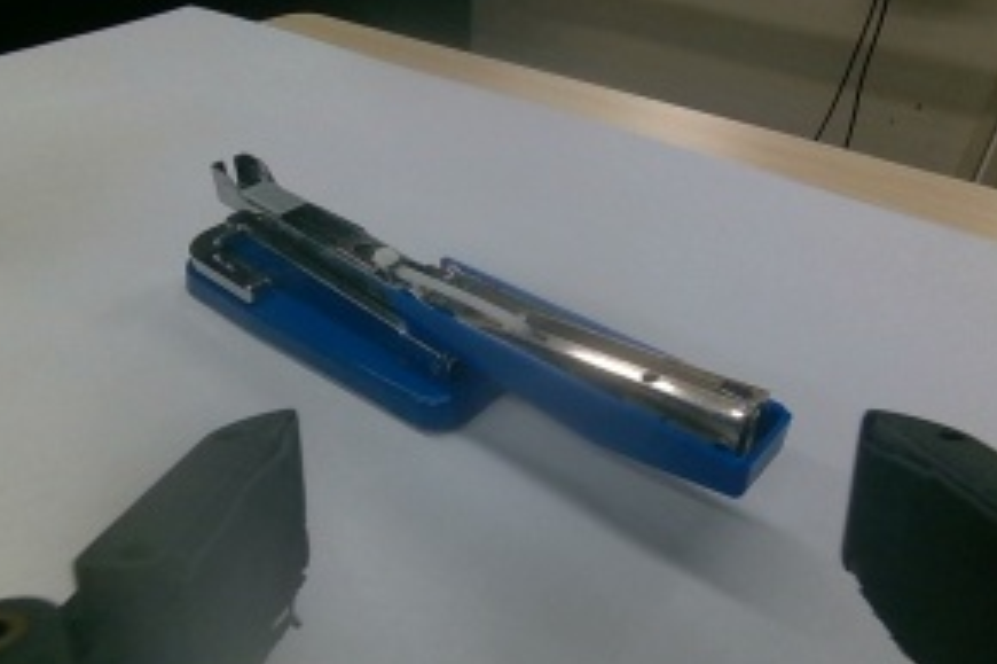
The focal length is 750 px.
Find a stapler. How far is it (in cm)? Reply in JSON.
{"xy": [414, 328], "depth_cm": 21.8}
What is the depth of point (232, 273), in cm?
25.4
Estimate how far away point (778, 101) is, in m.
1.362
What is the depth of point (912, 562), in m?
0.082
